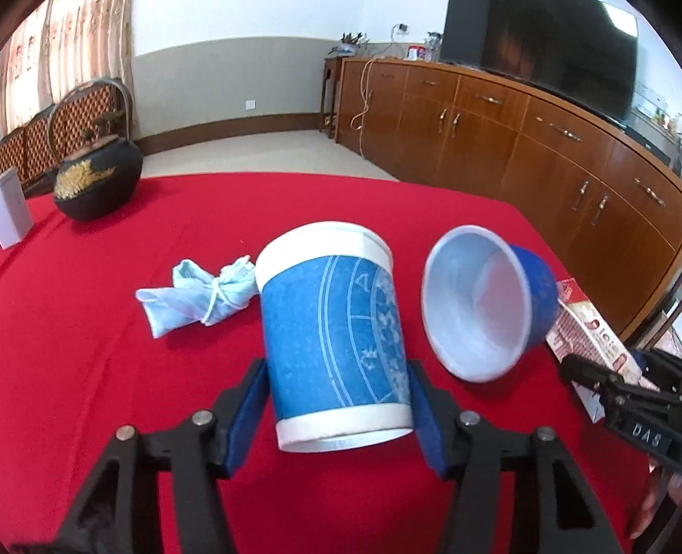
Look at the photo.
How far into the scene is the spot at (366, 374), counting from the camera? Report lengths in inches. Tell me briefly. Approximately 3.5 inches.
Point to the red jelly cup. I can't see the red jelly cup here.
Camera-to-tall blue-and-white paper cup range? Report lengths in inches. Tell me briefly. About 3.7 inches.
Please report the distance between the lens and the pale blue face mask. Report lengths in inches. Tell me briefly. 5.9 inches from the camera.
